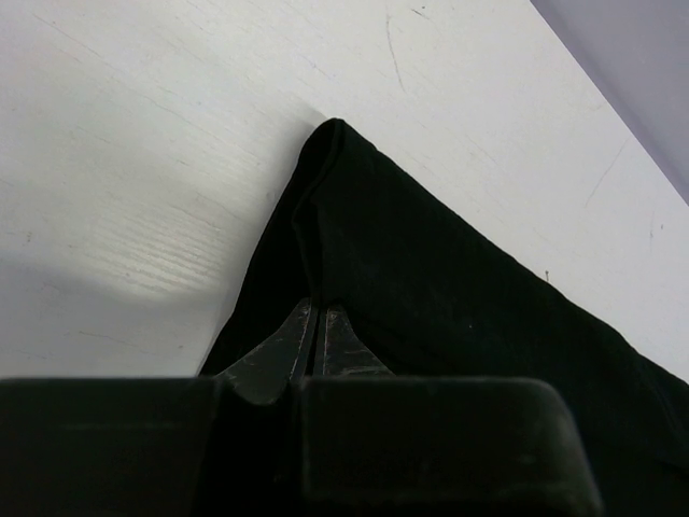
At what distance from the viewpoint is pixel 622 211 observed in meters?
0.369

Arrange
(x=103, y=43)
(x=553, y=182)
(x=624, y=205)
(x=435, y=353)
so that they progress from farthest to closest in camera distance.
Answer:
(x=624, y=205) > (x=553, y=182) > (x=435, y=353) > (x=103, y=43)

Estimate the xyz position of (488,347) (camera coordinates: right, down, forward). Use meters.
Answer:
(0.094, 0.053, 0.262)

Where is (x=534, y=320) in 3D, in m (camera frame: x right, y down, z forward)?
(0.137, 0.040, 0.291)

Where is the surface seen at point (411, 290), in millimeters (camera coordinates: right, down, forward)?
(41, 15, 231)

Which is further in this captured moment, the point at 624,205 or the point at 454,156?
the point at 624,205

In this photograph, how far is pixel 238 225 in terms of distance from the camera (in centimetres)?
18.4

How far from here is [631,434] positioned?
0.348 m

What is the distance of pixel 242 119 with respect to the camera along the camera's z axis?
0.185m

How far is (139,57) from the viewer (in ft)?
0.535

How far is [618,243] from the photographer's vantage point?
1.194ft

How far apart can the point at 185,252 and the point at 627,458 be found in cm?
39.5

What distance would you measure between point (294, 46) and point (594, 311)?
307 millimetres

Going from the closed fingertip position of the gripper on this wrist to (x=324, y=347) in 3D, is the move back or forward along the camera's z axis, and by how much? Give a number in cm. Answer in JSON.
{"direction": "back", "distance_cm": 5.2}

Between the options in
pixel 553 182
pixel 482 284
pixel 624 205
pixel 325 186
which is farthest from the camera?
pixel 624 205

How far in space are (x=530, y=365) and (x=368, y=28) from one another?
23.4cm

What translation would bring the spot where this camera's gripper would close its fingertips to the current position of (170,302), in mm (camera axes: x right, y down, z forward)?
(-61, -1, 19)

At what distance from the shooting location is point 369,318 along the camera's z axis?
0.705 feet

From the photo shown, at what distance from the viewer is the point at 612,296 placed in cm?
35.8

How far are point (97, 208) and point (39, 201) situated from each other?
0.018 meters

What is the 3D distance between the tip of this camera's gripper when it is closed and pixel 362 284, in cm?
6.5

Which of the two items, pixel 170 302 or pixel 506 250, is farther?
pixel 506 250

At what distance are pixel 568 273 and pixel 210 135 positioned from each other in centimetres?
28.0

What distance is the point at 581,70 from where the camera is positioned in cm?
33.4

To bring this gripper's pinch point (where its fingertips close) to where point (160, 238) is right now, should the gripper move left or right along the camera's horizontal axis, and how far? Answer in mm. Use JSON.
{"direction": "left", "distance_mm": 64}

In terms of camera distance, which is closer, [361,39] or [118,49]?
[118,49]

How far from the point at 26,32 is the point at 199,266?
0.328 feet
